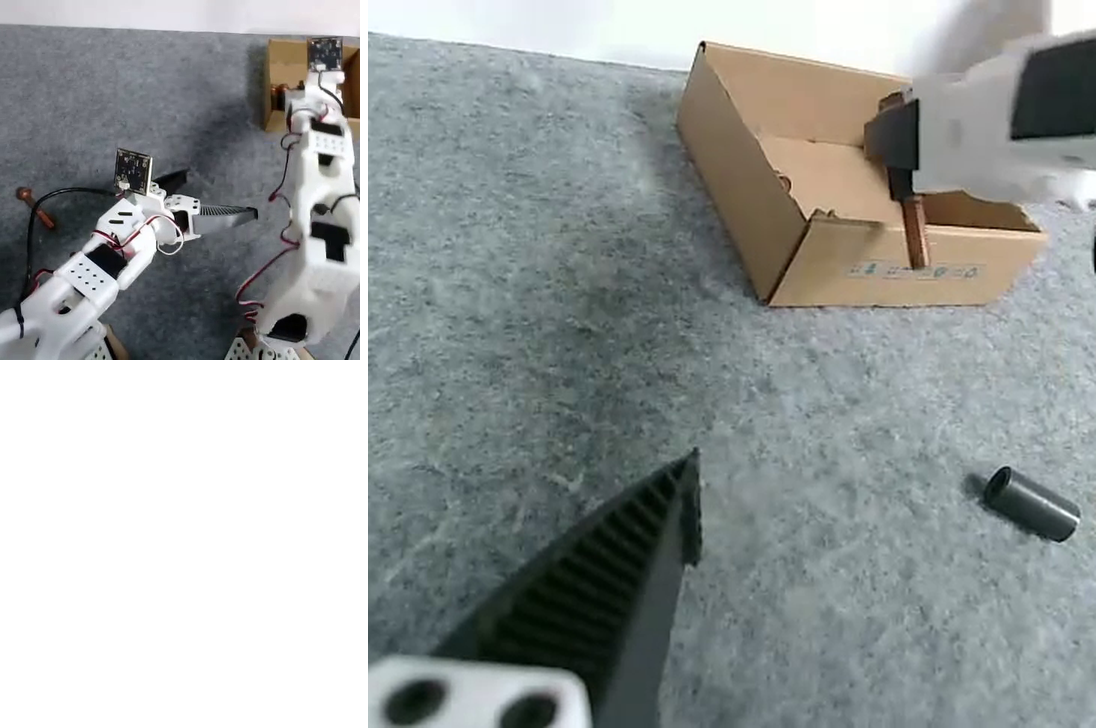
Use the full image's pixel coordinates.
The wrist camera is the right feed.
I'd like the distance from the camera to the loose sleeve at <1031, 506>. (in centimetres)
27.8 cm
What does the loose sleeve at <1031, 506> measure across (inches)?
0.7 in
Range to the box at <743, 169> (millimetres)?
331 mm
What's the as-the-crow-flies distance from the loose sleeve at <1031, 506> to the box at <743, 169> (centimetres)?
19.8 cm
